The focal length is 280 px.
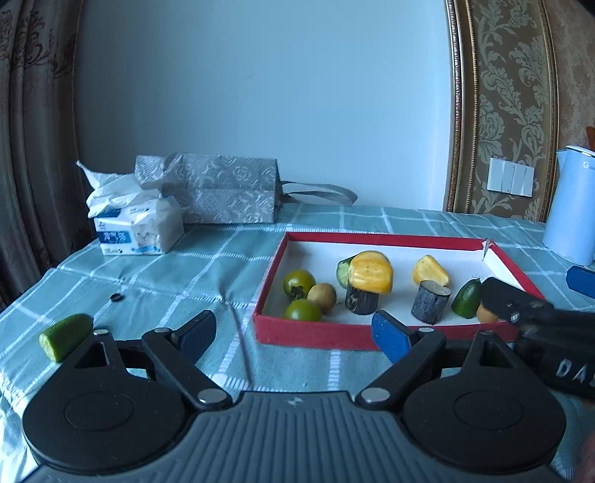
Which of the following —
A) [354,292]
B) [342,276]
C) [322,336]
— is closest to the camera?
[322,336]

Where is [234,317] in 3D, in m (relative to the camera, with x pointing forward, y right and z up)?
(0.274, -0.062, -0.071)

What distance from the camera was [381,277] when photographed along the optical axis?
24.0 centimetres

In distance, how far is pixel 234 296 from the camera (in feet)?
0.997

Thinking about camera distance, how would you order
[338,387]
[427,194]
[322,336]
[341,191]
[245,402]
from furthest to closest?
1. [427,194]
2. [341,191]
3. [322,336]
4. [338,387]
5. [245,402]

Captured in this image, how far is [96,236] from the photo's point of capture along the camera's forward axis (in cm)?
91.7

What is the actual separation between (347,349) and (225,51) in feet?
2.641

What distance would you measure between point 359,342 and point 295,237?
0.203 metres

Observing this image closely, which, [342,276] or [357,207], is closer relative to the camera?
[342,276]

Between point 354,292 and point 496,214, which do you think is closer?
point 354,292

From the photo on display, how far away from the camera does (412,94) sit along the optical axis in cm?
61.9

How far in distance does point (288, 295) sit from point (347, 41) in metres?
0.687

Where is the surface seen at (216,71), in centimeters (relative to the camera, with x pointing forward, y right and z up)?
(66.1, -22.5, 50.8)

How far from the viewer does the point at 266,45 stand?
617mm

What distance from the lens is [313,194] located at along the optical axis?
23.66 inches

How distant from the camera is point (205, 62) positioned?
651 mm

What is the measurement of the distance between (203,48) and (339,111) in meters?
0.451

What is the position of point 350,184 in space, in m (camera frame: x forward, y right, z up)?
(0.750, 0.156, 0.176)

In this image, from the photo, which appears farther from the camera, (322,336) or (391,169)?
(391,169)

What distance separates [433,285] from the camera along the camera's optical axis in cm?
26.0

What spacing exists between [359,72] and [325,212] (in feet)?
1.355

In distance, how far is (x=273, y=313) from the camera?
0.271m

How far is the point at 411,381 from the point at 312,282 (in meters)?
0.221
